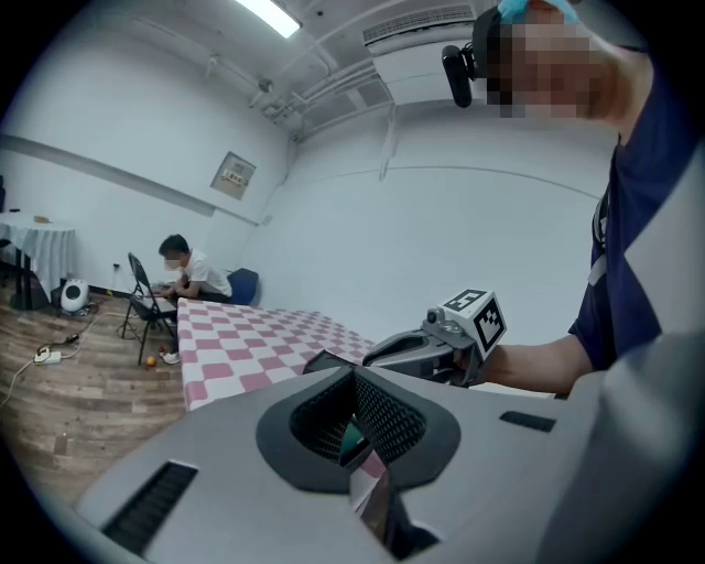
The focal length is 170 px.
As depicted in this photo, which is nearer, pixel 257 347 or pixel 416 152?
pixel 257 347

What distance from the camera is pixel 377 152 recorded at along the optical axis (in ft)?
4.422

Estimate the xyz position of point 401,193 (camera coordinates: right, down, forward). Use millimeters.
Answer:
(381, -679, 1149)

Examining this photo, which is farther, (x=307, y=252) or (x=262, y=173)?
(x=262, y=173)

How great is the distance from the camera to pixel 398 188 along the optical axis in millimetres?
1171

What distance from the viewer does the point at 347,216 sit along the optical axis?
54.74 inches

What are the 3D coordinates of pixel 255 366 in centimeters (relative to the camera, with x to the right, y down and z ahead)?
(-30.0, 26.2, 44.4)

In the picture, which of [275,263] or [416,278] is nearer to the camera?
[416,278]

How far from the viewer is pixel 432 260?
0.965 meters

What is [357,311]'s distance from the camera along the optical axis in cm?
119.1

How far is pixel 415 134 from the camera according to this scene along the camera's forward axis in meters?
1.165

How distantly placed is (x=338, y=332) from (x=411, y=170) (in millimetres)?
1346

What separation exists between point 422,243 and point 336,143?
5.780ft

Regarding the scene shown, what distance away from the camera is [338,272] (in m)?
1.334

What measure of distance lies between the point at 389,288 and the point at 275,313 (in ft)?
2.469

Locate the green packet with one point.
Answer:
(350,443)

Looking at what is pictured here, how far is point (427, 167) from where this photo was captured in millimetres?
1065

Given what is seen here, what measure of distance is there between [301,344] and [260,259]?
1783mm
